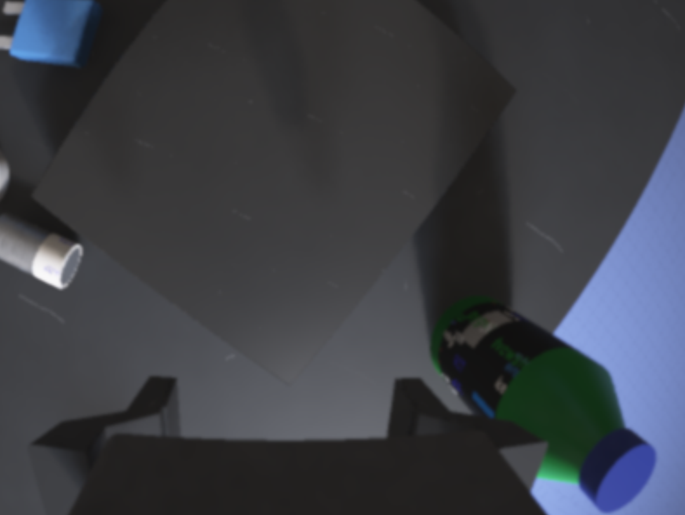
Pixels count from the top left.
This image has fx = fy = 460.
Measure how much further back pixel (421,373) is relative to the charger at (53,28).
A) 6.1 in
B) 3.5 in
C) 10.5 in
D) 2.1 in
B)
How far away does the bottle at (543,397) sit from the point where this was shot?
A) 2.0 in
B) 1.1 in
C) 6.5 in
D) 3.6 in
C)
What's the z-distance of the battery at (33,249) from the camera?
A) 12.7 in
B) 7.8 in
B)
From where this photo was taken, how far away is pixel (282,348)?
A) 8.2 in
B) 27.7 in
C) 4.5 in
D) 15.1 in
A)
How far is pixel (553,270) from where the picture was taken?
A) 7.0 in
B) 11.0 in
B)
